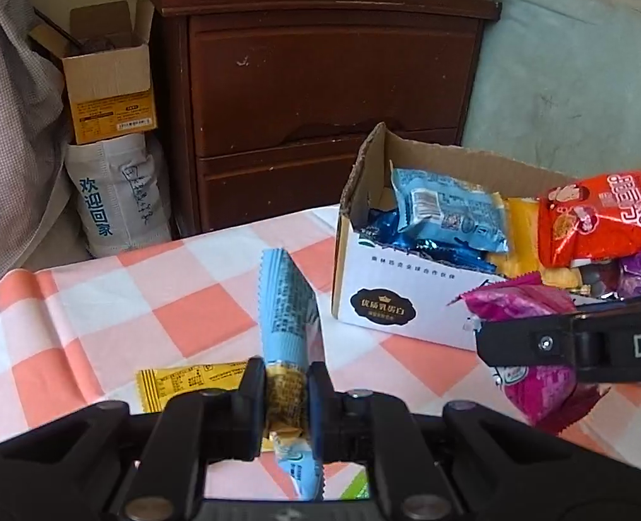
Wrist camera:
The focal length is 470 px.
Where in the image can you see the dark wooden cabinet? Don't guess: give "n/a" if it isn't shown. 325,89
Where in the image do you see a checked tablecloth, and how far from the camera (in millimetres)? Don't guess: give "n/a" if it isn't shown. 192,291, 330 millimeters
Tell me the distance between the spot at pixel 286,451 and the spot at pixel 72,260. Give it in millimetres. 714 millimeters
From the camera, how far is the magenta packet at pixel 520,303, in millimetres? Don't guess: give "n/a" if it isn't shown. 168 millimeters
